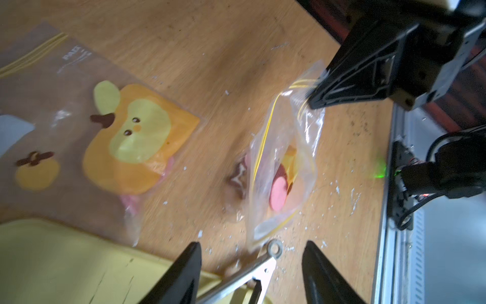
Should the camera swing right or left to carry the fruit-printed bag at x=93, y=135 away from the centre of the view? -> right
Suppose someone pokes the fruit-printed bag at x=93, y=135 so it slides left in the picture; does it go toward the centre or away from the centre of the frame? -> away from the centre
